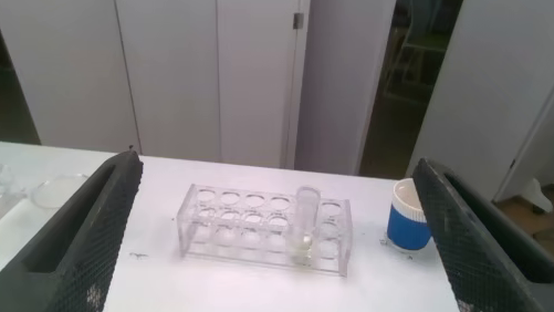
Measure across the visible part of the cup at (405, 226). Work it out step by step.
Real span ≈ 9.6 cm
Edge pixels: (393, 188), (413, 249)
Span in pixels = √((413 - 393)² + (249 - 188)²) = 64 px
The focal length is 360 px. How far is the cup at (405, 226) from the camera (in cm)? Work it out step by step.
Distance = focal length × real span / span in pixels = 360 × 9.6 / 64 = 54.0 cm
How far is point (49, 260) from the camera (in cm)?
8.3
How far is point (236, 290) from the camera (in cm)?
47.7
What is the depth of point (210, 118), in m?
1.55
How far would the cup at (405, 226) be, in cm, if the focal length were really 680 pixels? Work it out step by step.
Distance = focal length × real span / span in pixels = 680 × 9.6 / 64 = 102.0 cm
